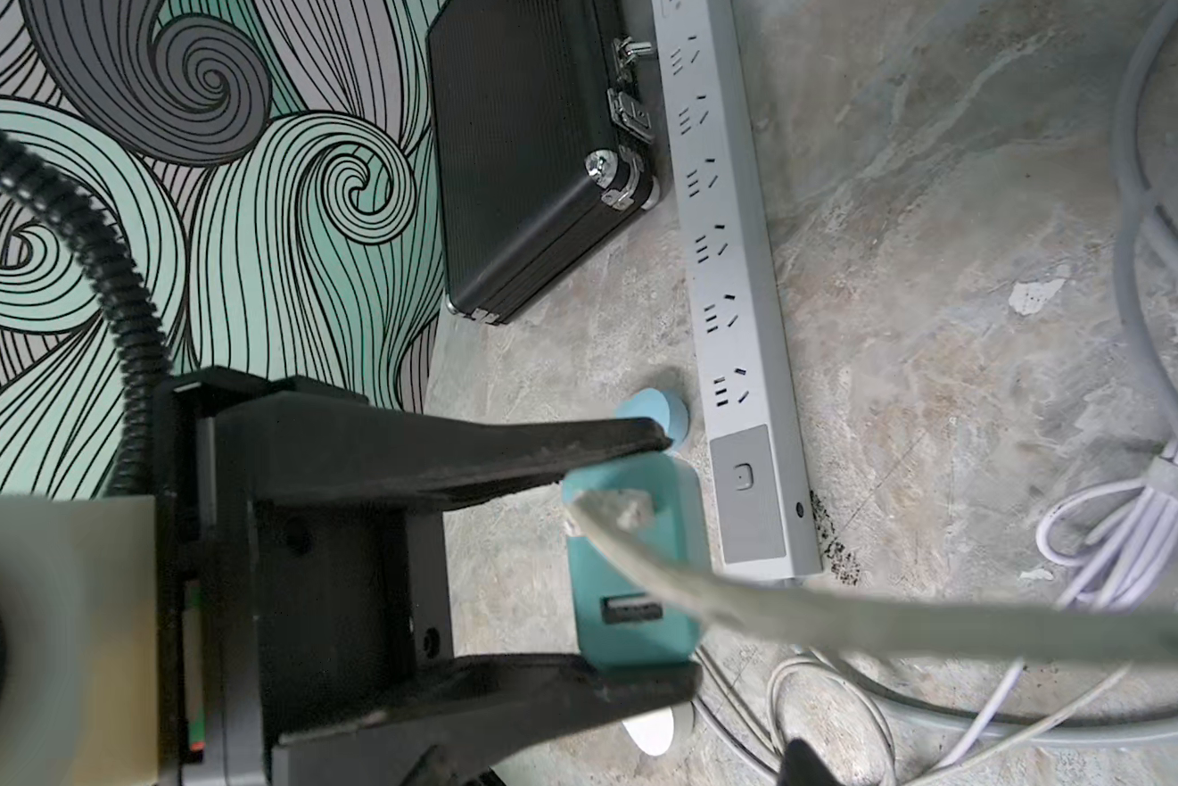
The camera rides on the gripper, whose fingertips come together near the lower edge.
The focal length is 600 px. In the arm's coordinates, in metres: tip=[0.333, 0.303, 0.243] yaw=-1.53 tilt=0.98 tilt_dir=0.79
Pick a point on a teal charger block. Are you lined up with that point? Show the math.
Teal charger block: at (631, 632)
Spot straight below the gripper: (1002, 641)
Offset right in the picture ~ -0.015 m
Offset up in the picture ~ 0.018 m
Picture right, in the arm's axes = (cos(yaw), sin(yaw)) = (cos(-1.53), sin(-1.53)) = (0.041, -0.999)
Picture up, in the arm's axes = (-sin(yaw), cos(yaw)) = (0.999, 0.041)
Move = offset right * picture right + offset up * picture up = -0.015 * (0.041, -0.999) + 0.018 * (0.999, 0.041) = (0.017, 0.016) m
Goal = tip + move = (0.333, 0.303) + (0.017, 0.016) = (0.350, 0.319) m
Length of the move = sqrt(0.017**2 + 0.016**2) = 0.023 m
Lined up (within 0.02 m)? 0.023 >= 0.02, so no
